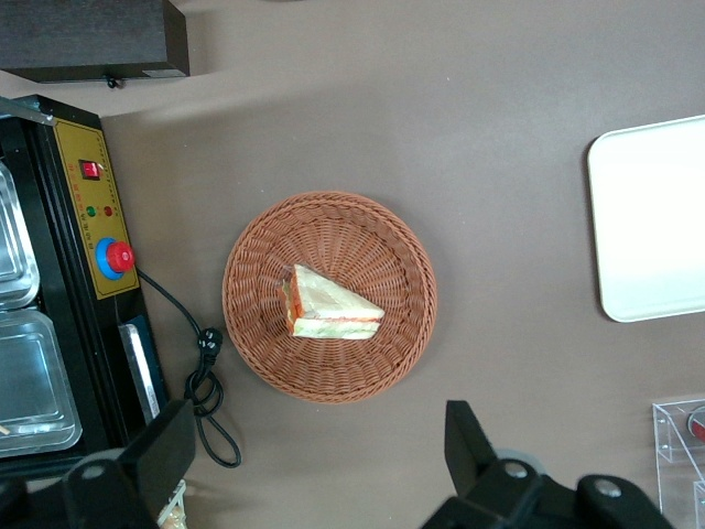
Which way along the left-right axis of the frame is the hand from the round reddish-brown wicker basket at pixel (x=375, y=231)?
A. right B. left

B. left

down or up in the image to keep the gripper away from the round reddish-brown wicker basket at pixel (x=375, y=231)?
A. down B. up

A. down

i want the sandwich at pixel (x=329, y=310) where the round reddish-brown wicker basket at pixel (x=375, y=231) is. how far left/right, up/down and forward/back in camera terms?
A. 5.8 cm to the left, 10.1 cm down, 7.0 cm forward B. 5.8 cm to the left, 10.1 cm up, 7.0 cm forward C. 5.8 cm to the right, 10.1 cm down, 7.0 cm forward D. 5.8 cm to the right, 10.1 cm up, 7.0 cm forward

D. 5.8 cm to the right, 10.1 cm up, 7.0 cm forward

